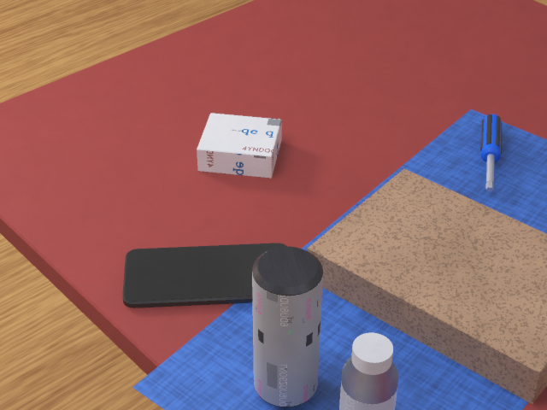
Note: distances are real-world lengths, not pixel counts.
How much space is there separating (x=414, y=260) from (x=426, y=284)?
0.032m

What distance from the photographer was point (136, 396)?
74.76 inches

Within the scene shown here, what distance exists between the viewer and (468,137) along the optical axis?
1097mm

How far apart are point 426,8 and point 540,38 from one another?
0.160 m

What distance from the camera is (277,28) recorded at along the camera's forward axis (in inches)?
50.88

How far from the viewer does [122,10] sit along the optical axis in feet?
10.282

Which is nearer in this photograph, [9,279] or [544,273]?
[544,273]

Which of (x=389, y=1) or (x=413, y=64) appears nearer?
(x=413, y=64)

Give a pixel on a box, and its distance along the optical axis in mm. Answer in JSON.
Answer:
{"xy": [239, 145], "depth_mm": 1034}

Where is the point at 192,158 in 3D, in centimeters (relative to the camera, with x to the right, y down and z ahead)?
(-8.8, -5.1, 106.5)

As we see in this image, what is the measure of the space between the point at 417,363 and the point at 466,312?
60 mm

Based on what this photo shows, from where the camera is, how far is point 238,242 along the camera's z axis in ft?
3.141

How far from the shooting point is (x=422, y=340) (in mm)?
850

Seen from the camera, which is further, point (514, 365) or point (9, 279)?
point (9, 279)

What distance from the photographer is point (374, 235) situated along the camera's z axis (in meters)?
0.905

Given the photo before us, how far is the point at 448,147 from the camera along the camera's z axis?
1.082 meters

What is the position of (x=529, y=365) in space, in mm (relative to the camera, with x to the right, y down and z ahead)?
(204, 128, 782)

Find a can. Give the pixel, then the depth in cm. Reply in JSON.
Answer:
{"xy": [286, 325], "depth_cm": 73.3}
